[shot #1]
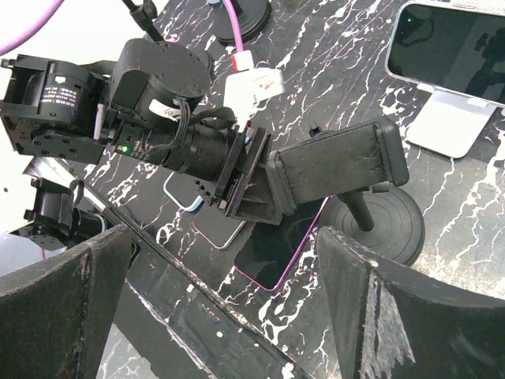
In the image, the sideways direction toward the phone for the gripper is right.
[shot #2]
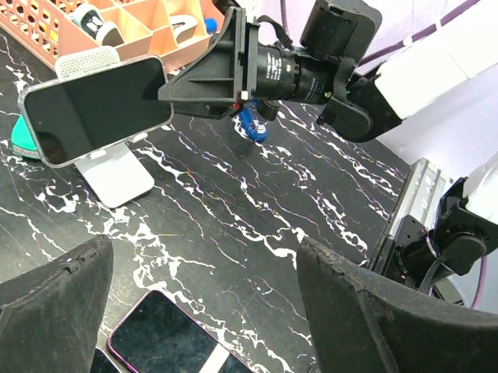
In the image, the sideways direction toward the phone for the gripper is left.
